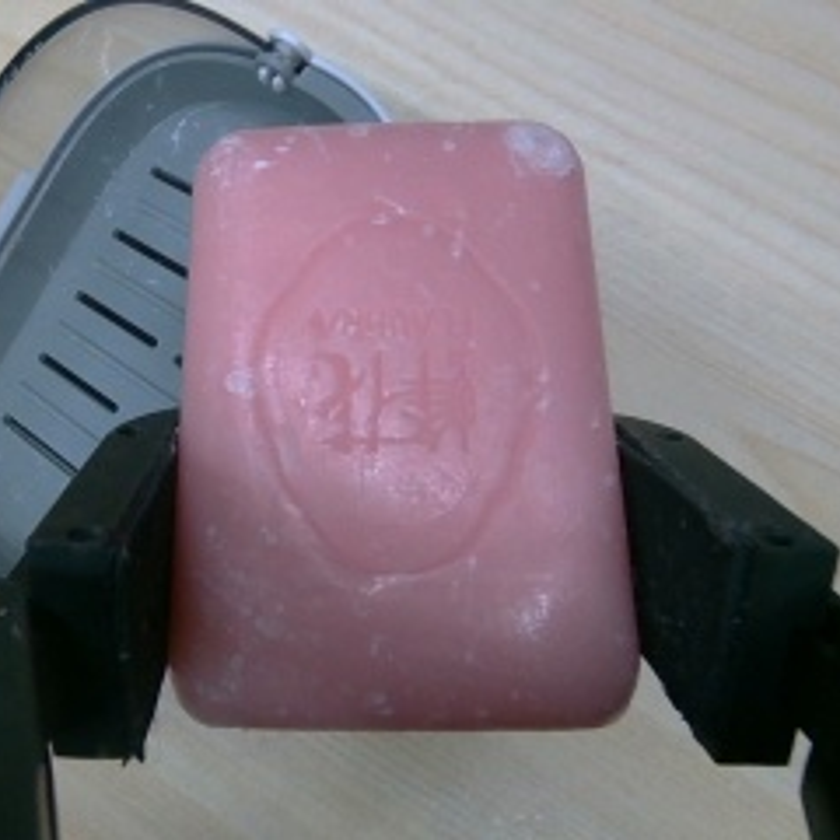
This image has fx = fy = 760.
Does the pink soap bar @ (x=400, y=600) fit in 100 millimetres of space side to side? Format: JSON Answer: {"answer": true}
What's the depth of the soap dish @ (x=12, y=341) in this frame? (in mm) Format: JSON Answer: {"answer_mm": 172}
